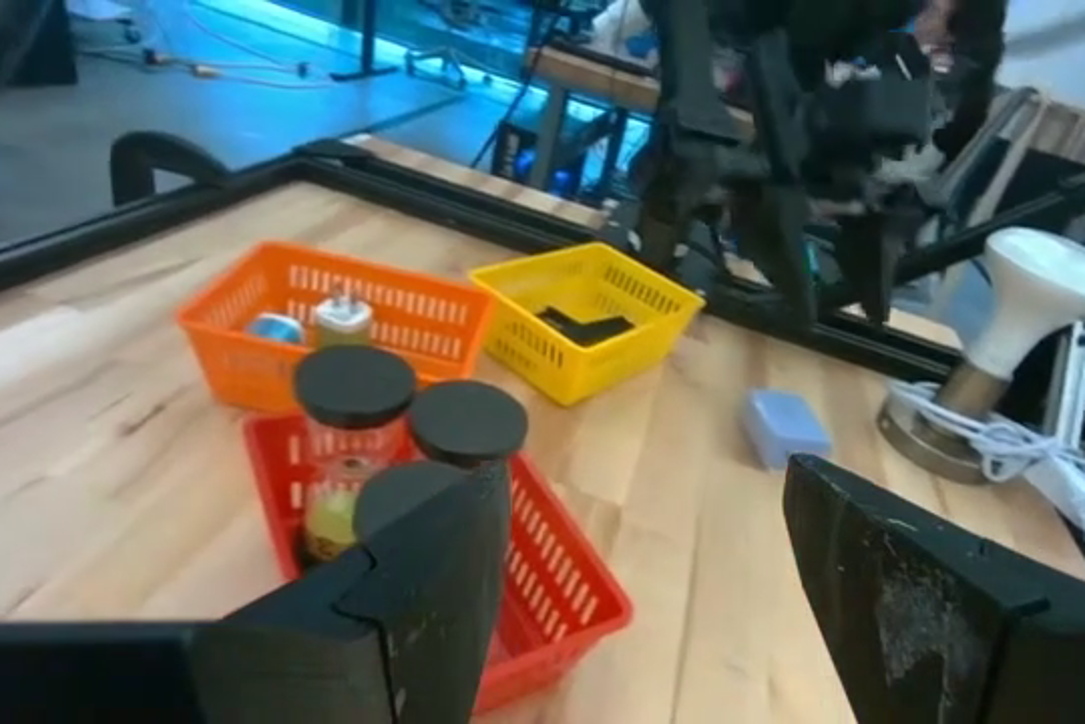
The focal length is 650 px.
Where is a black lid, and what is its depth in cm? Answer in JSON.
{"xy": [354, 381], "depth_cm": 24.9}
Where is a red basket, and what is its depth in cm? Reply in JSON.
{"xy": [567, 606], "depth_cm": 27.3}
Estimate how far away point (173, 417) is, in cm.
34.6
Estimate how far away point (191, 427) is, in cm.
34.4
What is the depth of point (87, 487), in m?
0.298
